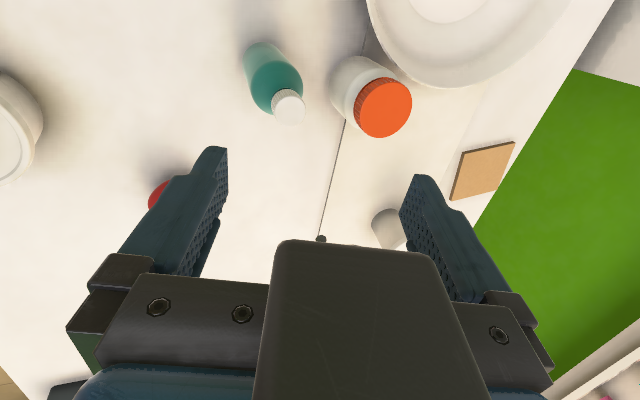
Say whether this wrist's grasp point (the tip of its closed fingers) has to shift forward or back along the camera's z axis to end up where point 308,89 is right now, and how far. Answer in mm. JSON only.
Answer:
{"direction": "forward", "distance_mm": 194}

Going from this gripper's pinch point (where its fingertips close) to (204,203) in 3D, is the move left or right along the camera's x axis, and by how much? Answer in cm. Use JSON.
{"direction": "left", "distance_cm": 4.3}

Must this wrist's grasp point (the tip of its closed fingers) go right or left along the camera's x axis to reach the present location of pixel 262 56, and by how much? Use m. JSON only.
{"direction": "left", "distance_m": 0.050}

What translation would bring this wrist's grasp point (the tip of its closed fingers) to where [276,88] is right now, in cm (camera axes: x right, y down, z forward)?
(-3.3, -7.7, 7.1)

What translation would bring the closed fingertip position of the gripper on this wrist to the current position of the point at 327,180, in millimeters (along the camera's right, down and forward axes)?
(11, -20, 283)

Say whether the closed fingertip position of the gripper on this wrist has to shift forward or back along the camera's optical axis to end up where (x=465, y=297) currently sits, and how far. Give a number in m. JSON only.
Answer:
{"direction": "back", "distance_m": 0.062}

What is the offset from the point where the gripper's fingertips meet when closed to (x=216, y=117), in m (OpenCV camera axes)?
(-0.118, -0.086, 0.183)

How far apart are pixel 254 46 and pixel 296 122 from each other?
128 mm

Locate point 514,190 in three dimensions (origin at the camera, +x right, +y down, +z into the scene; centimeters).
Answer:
(70.3, -3.4, 107.4)

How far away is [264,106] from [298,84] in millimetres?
33

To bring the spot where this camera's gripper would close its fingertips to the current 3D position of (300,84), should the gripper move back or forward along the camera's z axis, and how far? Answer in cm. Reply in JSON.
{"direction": "forward", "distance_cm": 9.2}

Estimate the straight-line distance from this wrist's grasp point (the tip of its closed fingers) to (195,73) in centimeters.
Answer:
23.3

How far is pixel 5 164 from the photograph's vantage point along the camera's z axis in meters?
0.26

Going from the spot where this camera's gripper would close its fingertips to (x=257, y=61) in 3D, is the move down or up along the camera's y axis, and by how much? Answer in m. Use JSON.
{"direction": "up", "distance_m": 0.110}

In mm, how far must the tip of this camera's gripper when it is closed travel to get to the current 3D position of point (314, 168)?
266

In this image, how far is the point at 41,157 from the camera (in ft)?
1.03

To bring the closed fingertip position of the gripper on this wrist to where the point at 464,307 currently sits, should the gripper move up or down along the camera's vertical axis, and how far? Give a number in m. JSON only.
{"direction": "down", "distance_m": 0.037}

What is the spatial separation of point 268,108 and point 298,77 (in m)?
0.04

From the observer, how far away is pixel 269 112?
255 millimetres

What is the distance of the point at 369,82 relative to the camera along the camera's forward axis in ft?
0.95
